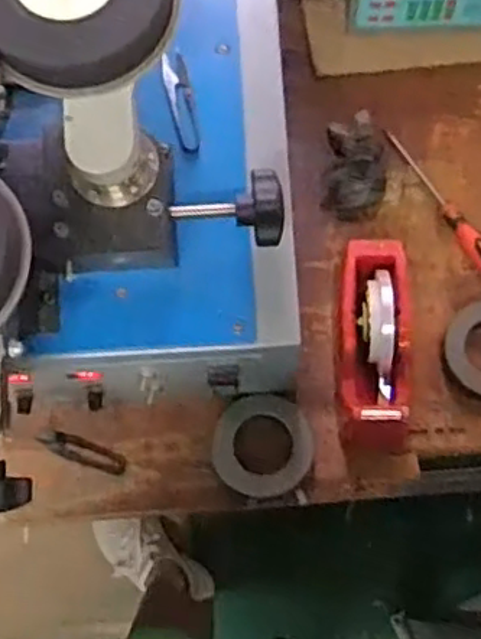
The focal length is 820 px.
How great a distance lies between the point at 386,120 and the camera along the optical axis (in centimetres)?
98.2

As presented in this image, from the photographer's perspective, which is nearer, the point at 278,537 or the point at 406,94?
the point at 406,94

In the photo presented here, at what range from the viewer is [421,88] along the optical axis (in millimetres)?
985

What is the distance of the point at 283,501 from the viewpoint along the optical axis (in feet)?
2.77

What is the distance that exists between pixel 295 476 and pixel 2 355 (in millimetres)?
352

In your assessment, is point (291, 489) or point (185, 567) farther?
point (185, 567)

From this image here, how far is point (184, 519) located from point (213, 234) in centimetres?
78.5

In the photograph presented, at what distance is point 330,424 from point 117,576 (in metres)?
0.65

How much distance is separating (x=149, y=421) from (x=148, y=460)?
0.133ft

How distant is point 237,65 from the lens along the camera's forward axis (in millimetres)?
757

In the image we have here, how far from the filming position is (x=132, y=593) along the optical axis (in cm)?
138.1

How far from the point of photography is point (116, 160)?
2.030 ft

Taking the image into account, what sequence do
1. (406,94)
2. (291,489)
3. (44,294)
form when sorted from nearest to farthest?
(44,294), (291,489), (406,94)

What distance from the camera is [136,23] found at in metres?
0.53

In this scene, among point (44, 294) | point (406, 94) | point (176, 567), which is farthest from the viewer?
point (176, 567)

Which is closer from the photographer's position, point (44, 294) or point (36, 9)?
point (36, 9)

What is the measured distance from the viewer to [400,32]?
996mm

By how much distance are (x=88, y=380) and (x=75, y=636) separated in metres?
0.78

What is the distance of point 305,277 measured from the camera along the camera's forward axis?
0.94 metres

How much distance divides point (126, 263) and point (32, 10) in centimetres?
23.5

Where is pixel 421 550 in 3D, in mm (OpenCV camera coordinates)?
(311, 397, 1426)

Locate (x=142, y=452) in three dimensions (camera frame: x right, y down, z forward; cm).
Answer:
(-10.4, 14.0, 88.3)

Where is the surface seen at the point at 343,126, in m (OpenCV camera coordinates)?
(0.121, -0.229, 0.962)
